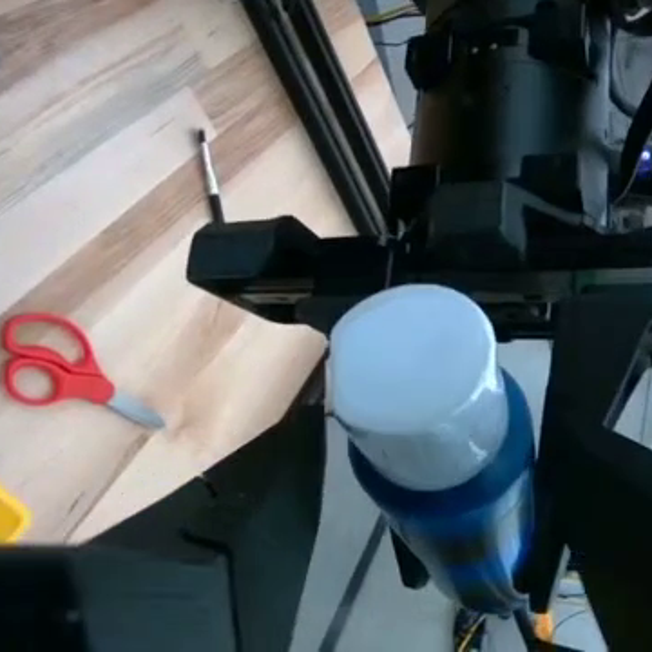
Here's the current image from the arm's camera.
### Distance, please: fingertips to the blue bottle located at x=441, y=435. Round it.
My estimate: 2 cm.

